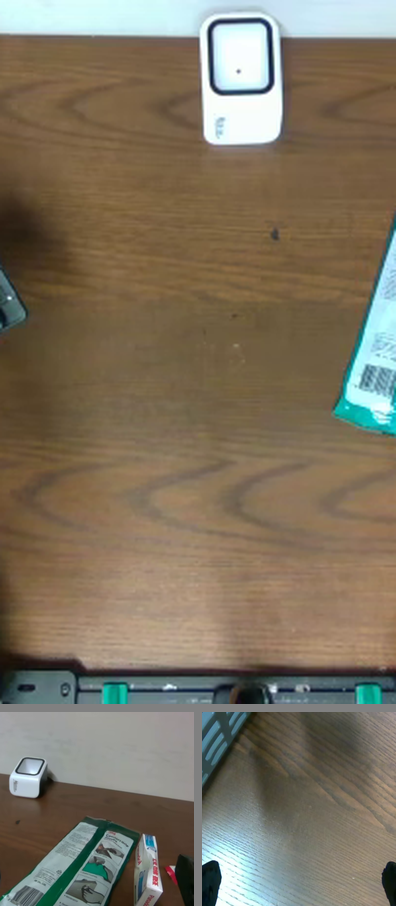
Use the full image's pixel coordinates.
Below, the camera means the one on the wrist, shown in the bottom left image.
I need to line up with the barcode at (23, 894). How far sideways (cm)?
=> Left: 8.5cm.
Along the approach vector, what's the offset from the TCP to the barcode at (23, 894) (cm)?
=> About 9.7cm.
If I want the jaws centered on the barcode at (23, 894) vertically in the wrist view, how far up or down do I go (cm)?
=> Down: 13.9cm.
